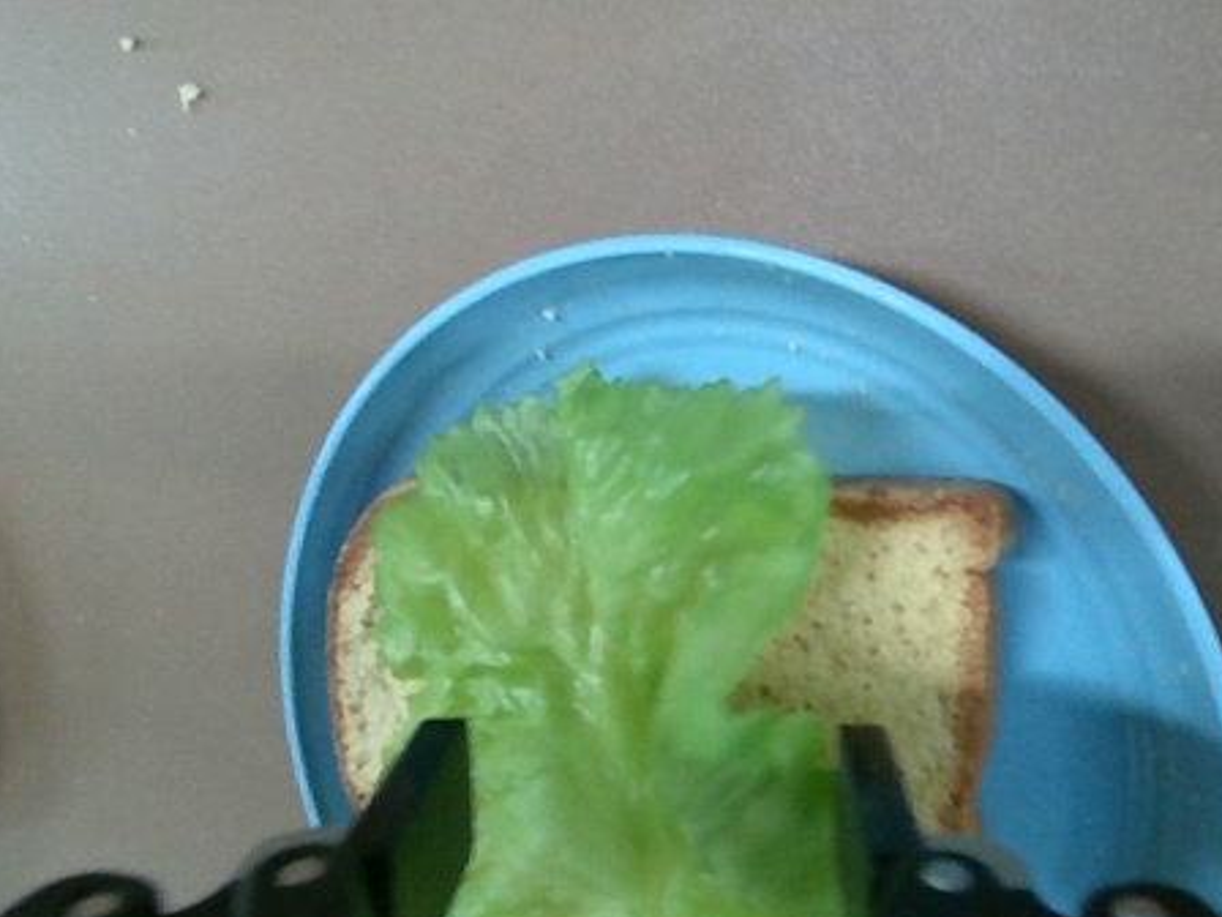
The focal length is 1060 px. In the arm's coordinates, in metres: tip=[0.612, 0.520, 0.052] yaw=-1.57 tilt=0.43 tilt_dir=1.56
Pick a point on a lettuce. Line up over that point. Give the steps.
Lettuce: pixel (615, 609)
Spot straight below the gripper: (707, 732)
Offset right in the picture ≈ -0.017 m
Offset up in the picture ≈ 0.020 m
Picture right, in the arm's axes = (cos(yaw), sin(yaw)) = (cos(-1.57), sin(-1.57)) = (0.001, -1.000)
Picture up, in the arm's axes = (-sin(yaw), cos(yaw)) = (1.000, 0.001)
Move = offset right × picture right + offset up × picture up = -0.017 × (0.001, -1.000) + 0.020 × (1.000, 0.001) = (0.020, 0.017) m
New position = tip + move = (0.612, 0.520) + (0.020, 0.017) = (0.632, 0.537) m
Length of the move = √(0.020² + 0.017²) = 0.026 m
Lined up to begin with (within 0.02 m)? 0.026 ≥ 0.02, so no
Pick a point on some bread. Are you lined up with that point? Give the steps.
Bread: pixel (898, 609)
Spot straight below the gripper: (707, 732)
Offset right in the picture ≈ 0.030 m
Offset up in the picture ≈ 0.021 m
Picture right, in the arm's axes = (cos(yaw), sin(yaw)) = (cos(-1.57), sin(-1.57)) = (0.001, -1.000)
Picture up, in the arm's axes = (-sin(yaw), cos(yaw)) = (1.000, 0.001)
Move = offset right × picture right + offset up × picture up = 0.030 × (0.001, -1.000) + 0.021 × (1.000, 0.001) = (0.021, -0.030) m
New position = tip + move = (0.612, 0.520) + (0.021, -0.030) = (0.633, 0.490) m
Length of the move = √(0.021² + (-0.030)²) = 0.037 m
Lined up (within 0.02 m)? 0.037 ≥ 0.02, so no
